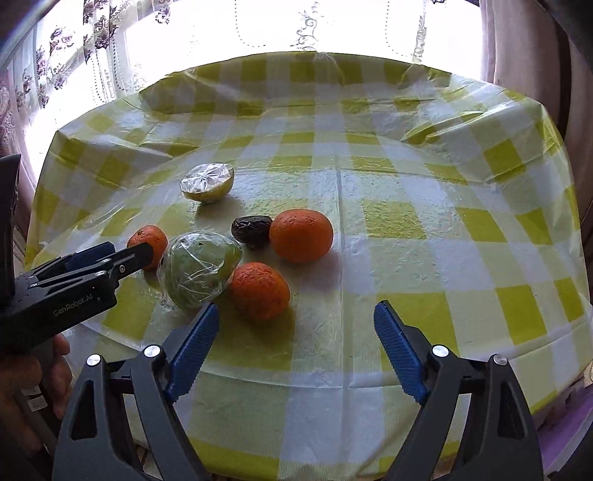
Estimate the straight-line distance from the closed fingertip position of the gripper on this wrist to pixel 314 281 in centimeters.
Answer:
3.7

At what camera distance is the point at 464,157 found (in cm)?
26.9

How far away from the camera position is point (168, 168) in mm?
342

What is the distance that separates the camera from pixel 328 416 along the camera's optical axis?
0.098 m

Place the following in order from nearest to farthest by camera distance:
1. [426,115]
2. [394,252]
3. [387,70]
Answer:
[394,252]
[426,115]
[387,70]

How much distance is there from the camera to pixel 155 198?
0.270 meters

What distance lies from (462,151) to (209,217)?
14.75 inches

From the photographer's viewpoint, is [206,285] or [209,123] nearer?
[206,285]

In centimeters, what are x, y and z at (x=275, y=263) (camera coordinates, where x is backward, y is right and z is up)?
(-17.7, -1.8, -1.4)

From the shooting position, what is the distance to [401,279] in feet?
0.517

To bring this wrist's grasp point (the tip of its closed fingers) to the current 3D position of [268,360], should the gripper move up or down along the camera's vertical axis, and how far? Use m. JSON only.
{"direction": "down", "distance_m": 0.033}

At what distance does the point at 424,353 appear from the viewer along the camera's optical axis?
0.069 metres

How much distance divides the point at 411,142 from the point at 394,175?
0.461ft

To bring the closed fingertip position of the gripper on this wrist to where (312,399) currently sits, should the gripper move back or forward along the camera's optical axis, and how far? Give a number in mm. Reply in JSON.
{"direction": "back", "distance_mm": 23}

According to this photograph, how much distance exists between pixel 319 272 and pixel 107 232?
286mm

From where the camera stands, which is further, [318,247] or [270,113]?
[270,113]

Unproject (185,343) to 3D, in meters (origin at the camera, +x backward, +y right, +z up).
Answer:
(-0.076, -0.045, -0.039)

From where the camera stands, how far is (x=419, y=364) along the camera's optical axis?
0.065 m

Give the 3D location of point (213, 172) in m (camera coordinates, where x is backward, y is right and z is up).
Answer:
(-0.236, -0.096, 0.082)

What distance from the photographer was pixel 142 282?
0.171 meters

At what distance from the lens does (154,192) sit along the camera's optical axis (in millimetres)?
283

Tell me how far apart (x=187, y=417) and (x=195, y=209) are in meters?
0.209

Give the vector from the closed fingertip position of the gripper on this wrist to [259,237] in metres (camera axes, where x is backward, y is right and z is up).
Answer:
(-0.042, -0.031, 0.043)

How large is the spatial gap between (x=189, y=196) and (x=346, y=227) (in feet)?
0.544

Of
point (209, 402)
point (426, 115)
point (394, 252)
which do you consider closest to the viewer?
point (209, 402)

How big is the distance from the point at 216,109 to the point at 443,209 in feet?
1.594

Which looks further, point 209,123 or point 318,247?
point 209,123
